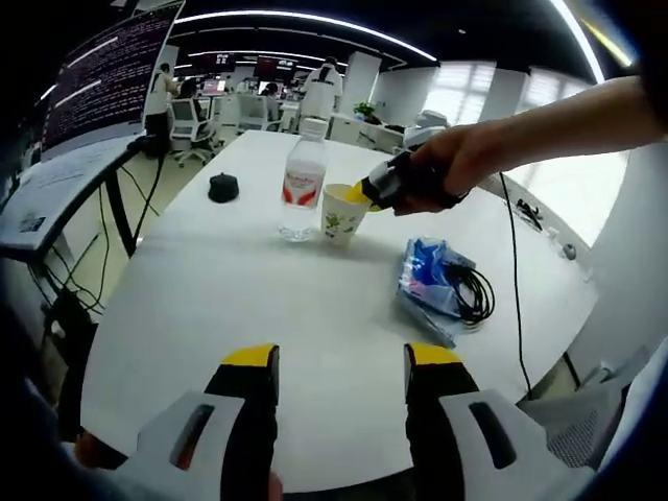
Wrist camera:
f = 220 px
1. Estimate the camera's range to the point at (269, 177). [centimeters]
49.6 centimeters
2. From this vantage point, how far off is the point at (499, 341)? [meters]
0.262 meters
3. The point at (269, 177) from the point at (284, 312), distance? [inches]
14.7 inches
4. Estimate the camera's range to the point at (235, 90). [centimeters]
262.3 centimeters
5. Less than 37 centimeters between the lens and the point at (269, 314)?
Yep
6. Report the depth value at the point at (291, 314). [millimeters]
232 millimeters
